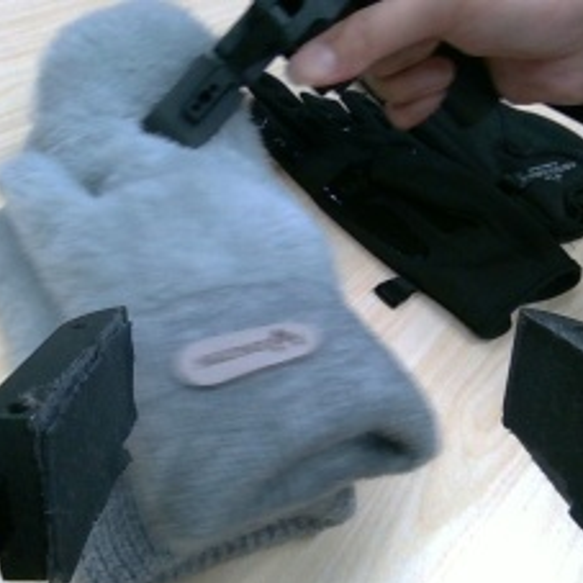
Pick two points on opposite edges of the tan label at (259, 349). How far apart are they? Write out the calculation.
Real size ≈ 4.1 cm
Edges: (175, 370), (317, 335)
Size in the image = √((317 - 175)² + (370 - 335)²) = 146 px
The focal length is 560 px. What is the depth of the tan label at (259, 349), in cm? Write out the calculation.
Depth = focal length · real size / size in the image = 560 · 4.1 / 146 = 15.7 cm
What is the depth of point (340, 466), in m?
0.15
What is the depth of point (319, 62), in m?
0.21
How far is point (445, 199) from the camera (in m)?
0.29
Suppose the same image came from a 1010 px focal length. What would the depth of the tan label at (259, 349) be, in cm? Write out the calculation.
Depth = focal length · real size / size in the image = 1010 · 4.1 / 146 = 28.4 cm
